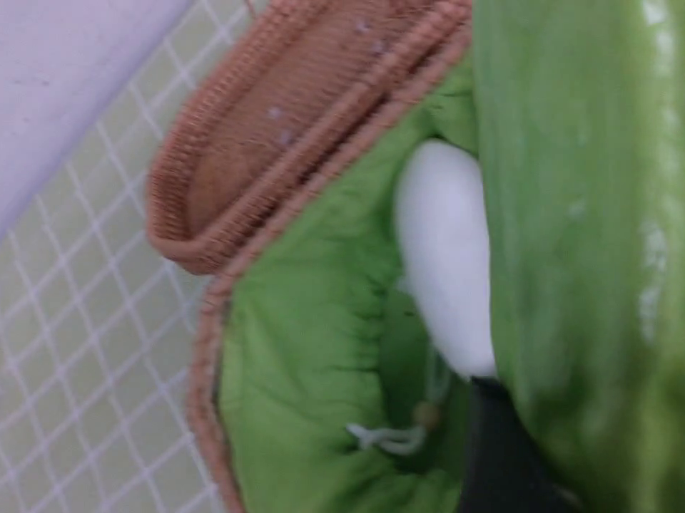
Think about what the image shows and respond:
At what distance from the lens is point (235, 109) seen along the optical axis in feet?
1.362

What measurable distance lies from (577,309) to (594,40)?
29 mm

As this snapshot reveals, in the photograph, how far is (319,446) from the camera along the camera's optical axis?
312 millimetres

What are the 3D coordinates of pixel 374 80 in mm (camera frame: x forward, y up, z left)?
(290, 79, -15)

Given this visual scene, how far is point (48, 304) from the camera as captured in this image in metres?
0.548

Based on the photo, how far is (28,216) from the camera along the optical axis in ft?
1.930

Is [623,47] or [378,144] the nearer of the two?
[623,47]

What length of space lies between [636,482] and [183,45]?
52.5cm

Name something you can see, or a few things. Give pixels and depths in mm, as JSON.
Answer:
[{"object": "cucumber", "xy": [661, 249], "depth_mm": 64}]

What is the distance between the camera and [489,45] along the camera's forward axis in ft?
0.264

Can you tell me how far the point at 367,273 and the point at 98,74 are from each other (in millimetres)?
338

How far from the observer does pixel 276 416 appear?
0.987 ft

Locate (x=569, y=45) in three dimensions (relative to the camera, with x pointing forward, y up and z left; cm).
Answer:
(6.9, 2.3, -2.5)

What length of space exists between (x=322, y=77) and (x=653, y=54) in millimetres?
328

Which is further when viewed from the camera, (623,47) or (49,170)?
(49,170)

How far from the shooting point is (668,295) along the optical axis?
6.4 centimetres

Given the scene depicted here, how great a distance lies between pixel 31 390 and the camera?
53.7 cm

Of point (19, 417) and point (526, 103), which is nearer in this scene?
point (526, 103)
